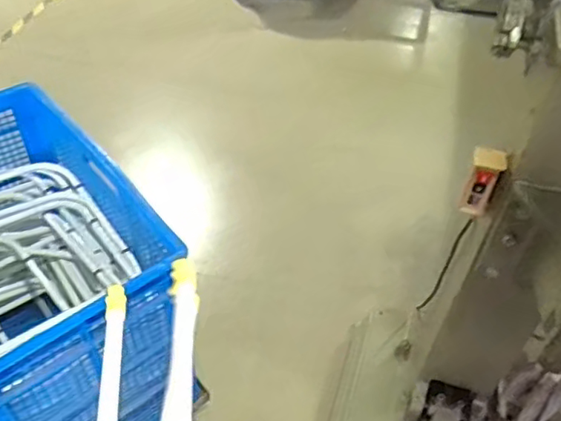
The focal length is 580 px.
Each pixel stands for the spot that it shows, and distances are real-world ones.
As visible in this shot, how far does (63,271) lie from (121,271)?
0.590ft

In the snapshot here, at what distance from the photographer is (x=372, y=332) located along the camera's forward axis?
167.9 centimetres

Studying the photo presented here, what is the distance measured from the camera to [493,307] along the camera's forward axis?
3.864 feet

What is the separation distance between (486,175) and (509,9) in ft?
0.88

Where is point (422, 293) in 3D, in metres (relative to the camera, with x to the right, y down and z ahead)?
(0.462, 0.269, 1.879)

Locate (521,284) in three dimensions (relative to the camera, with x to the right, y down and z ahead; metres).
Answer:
(0.439, 0.134, 1.052)

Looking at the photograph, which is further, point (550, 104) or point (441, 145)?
point (441, 145)

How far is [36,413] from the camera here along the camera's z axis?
1018 mm

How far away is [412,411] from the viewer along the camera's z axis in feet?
4.46

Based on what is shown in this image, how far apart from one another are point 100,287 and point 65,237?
0.15m

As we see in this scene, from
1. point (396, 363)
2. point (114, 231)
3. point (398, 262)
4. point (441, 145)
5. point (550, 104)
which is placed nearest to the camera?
point (550, 104)

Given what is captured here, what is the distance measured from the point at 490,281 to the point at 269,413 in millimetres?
751

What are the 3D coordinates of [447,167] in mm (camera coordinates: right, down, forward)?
(684, -175, 2372)

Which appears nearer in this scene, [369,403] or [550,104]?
[550,104]

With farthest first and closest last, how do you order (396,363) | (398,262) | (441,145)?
(441,145) > (398,262) > (396,363)

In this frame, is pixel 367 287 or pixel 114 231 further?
pixel 367 287

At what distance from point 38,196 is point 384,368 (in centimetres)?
100.3

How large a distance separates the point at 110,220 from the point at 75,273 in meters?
0.17

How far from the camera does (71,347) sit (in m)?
0.98

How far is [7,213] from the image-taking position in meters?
1.43

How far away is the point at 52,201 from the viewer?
4.776ft

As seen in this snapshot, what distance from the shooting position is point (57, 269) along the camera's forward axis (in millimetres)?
1422

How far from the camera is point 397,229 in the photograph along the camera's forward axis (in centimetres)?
211.0
